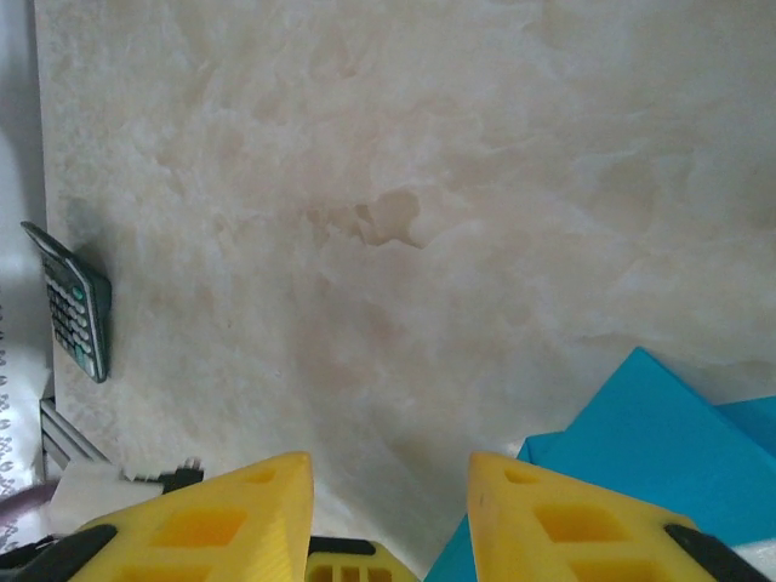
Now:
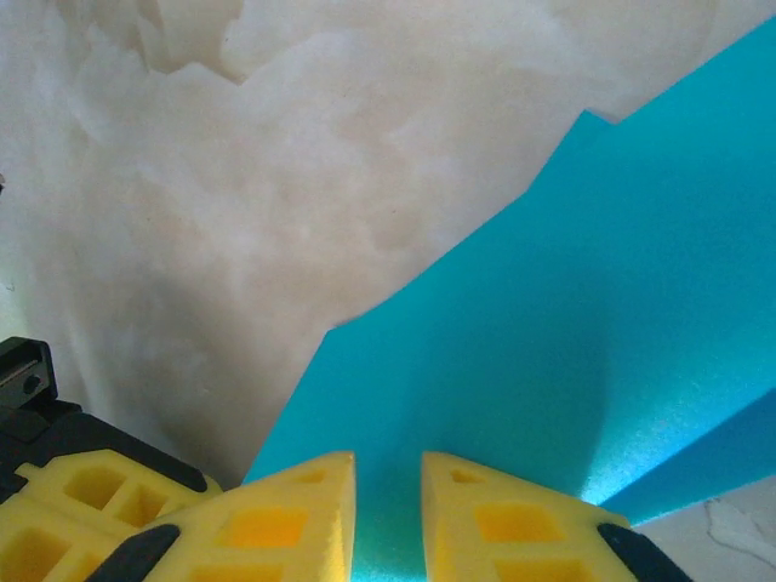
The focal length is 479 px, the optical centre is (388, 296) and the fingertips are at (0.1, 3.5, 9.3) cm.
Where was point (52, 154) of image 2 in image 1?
[306, 294]
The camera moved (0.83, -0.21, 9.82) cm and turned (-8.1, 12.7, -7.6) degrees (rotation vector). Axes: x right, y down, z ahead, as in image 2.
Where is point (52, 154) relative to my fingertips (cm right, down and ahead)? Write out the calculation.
Same point in image 1: (306, 294)
Lens distortion: small
Corrected for the turn = (306, 294) rotated by (8.1, -12.7, 7.6) degrees = (195, 204)
Parallax in x = 195 - 52 = 143 px
Pixels from centre = 195 - 388 = -193 px
Depth = (focal length * move right - pixels from centre * move ahead) / parallax = (479 * 0.83 - (-193) * 9.82) / 143 = (397.57 - (-1895.26)) / 143 = 2292.83 / 143 = 16.0 cm
Right of the camera ~ -11.4 cm
Down from the camera ~ -4.8 cm
From the fingertips = (right, down, depth) - fingertips = (-11.4, -4.8, 16.0) - (0.1, 3.5, 9.3) = (-11.5, -8.3, 6.7) cm
Would the fingertips close on that exact spot? no
